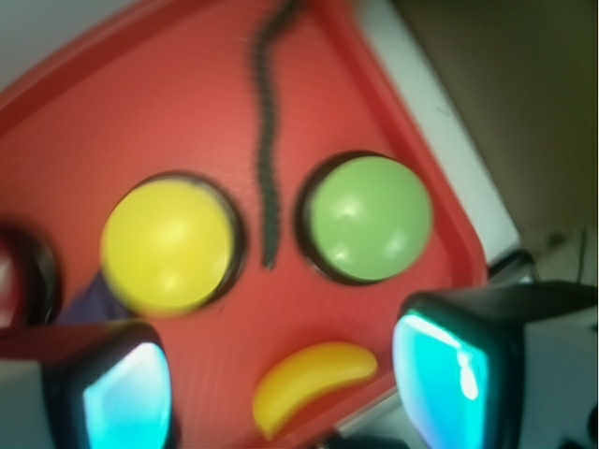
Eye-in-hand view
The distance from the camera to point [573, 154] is 16.4 cm.
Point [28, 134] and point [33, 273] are 9.5 cm apart.
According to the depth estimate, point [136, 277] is 16.6 cm from the camera.
